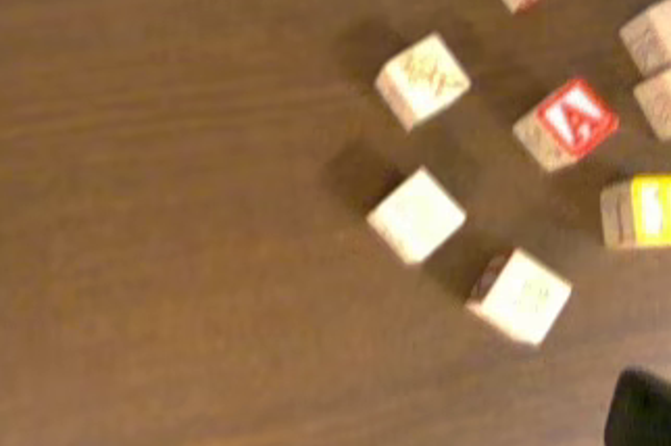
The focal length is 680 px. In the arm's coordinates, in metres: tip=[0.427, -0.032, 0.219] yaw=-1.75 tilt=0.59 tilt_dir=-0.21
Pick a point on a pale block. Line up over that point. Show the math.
Pale block: at (415, 219)
Where the gripper would land: (267, 308)
Error right in the image ≈ 0.066 m
Error up in the image ≈ 0.043 m
Image right, in the arm's axes = (cos(yaw), sin(yaw)) = (cos(-1.75), sin(-1.75)) = (-0.178, -0.984)
Image up, in the arm's axes = (-sin(yaw), cos(yaw)) = (0.984, -0.178)
Move = error right * image right + error up * image up = 0.066 * (-0.178, -0.984) + 0.043 * (0.984, -0.178) = (0.031, -0.073) m
Target = tip + move = (0.427, -0.032) + (0.031, -0.073) = (0.458, -0.105) m
Length of the move = sqrt(0.031^2 + (-0.073)^2) = 0.079 m
Lined up before moving (within 0.02 m)? 0.079 >= 0.02, so no
